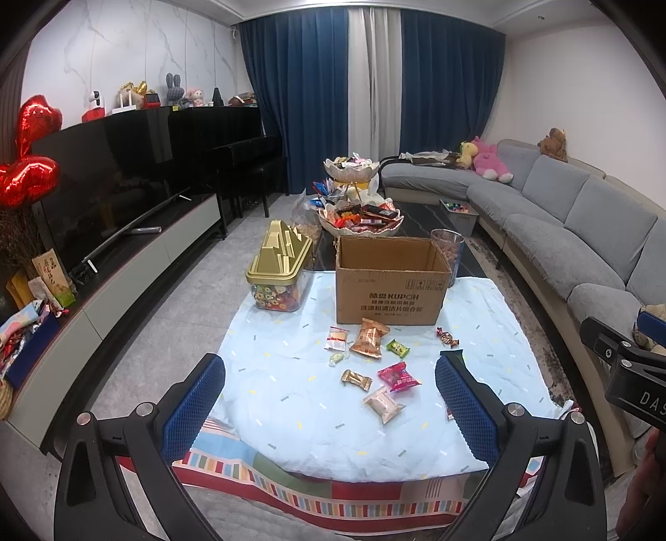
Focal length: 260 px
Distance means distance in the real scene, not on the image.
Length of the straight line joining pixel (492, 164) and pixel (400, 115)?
3.7 feet
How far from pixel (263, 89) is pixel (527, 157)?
9.4 feet
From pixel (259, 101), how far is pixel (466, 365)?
10.2 feet
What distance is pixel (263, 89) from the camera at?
7.3 feet
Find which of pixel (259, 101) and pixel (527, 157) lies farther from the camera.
pixel (259, 101)
